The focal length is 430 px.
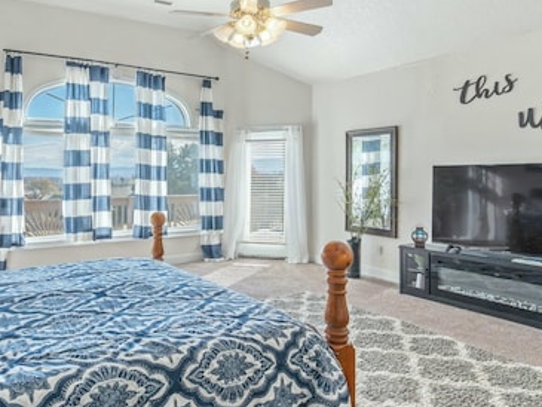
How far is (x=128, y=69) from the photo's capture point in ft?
16.1

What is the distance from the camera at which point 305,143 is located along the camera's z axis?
20.0 feet

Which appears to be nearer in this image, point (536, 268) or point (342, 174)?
point (536, 268)

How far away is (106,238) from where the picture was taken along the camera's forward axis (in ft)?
15.8

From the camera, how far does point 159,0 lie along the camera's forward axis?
4.34 metres

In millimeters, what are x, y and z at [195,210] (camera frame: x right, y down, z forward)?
(-1070, 88, 5839)

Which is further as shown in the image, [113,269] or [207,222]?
[207,222]

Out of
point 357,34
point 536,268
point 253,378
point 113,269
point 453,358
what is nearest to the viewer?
point 253,378

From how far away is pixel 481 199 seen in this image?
4365mm

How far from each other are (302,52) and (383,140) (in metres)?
1.44

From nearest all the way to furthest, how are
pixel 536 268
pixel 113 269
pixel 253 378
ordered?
pixel 253 378 → pixel 113 269 → pixel 536 268

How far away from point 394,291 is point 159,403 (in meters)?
3.90

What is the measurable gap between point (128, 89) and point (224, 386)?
4.42 meters

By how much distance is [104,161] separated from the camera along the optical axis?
15.5ft

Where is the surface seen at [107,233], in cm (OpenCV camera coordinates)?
(-193, 36, 481)

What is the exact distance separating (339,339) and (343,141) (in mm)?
4164

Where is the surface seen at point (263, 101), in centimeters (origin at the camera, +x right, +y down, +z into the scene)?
(-14, -142, 596)

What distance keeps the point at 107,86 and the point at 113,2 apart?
3.06ft

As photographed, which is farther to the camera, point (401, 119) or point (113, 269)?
point (401, 119)

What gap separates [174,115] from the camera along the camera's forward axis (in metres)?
5.51

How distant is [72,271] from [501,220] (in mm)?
3657

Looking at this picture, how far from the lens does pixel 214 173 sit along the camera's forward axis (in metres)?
5.66

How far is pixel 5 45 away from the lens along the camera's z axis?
4.02m
